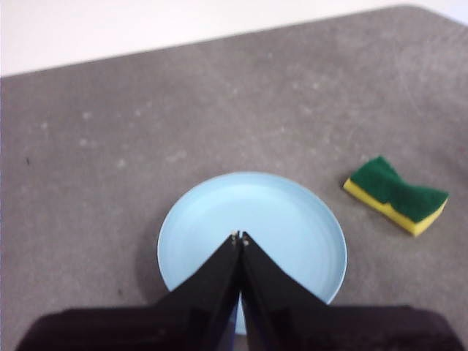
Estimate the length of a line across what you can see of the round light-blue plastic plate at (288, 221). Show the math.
Real size ≈ 20.1 cm
Edges: (162, 226), (344, 242)
Size in pixels = √((344 - 162)² + (242 - 226)²) = 183 px
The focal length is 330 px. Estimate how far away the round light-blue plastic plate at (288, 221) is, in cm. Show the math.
Distance = focal length × real size / size in pixels = 330 × 20.1 / 183 = 36.2 cm
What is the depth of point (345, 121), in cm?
55.6
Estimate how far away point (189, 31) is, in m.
0.725
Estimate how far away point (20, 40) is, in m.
0.594
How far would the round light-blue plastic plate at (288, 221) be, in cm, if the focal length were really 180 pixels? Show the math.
Distance = focal length × real size / size in pixels = 180 × 20.1 / 183 = 19.8 cm
